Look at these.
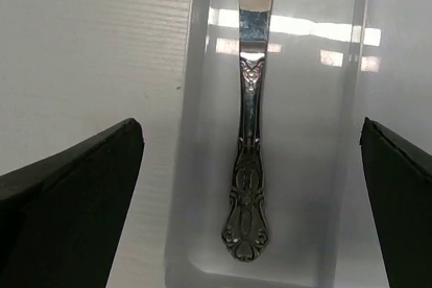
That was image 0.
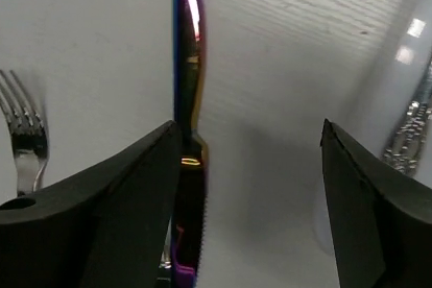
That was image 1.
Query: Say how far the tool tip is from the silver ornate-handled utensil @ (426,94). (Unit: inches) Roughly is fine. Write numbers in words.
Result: four inches
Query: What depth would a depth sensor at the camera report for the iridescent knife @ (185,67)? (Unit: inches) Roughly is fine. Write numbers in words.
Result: nine inches
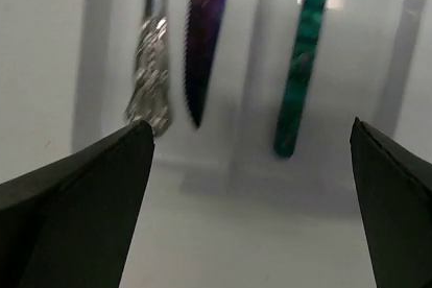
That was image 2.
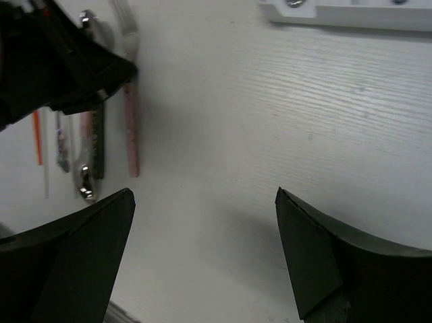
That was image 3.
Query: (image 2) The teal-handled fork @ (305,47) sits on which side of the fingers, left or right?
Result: right
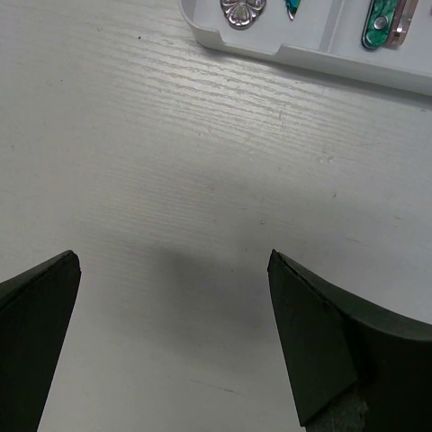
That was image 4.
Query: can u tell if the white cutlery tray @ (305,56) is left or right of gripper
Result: right
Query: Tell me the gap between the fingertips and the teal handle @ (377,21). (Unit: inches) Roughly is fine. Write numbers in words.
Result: seven inches
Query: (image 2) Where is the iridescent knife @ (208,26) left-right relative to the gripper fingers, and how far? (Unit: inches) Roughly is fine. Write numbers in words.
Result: left: one inch
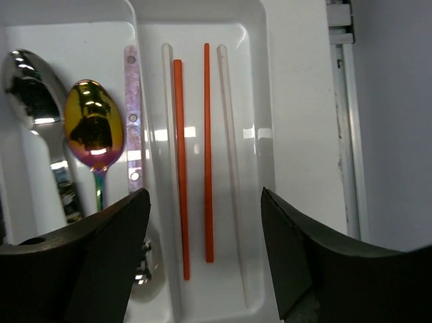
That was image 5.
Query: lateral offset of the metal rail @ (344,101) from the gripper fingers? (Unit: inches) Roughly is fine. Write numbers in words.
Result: right: five inches
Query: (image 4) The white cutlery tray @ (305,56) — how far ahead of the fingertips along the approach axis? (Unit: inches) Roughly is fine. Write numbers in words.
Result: four inches
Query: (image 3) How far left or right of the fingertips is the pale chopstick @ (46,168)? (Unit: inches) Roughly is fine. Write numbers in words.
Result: left: ten inches
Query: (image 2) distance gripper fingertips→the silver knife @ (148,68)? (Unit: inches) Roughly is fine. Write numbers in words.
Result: four inches
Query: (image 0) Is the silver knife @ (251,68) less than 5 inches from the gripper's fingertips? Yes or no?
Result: yes
